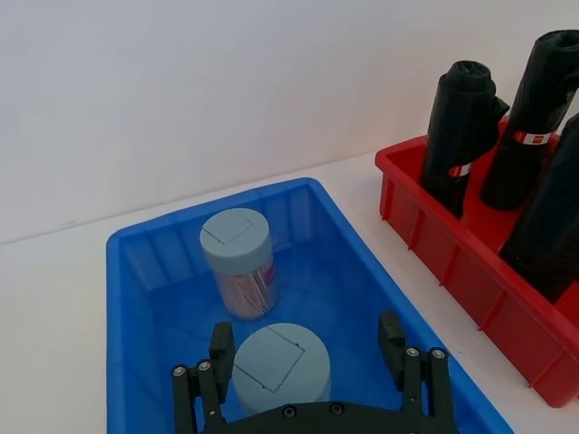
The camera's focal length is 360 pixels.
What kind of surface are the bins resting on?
A plain white surface
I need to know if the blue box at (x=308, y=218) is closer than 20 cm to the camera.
no
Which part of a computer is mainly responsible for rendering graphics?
The GPU
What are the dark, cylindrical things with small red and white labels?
They look like rolls of black plastic bags.
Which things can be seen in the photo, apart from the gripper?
Blue bin, red bin, two lidded containers, black rolls
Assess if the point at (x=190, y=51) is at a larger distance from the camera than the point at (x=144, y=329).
yes
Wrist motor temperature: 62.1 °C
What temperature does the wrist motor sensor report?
The wrist motor is at 62.1 °C.
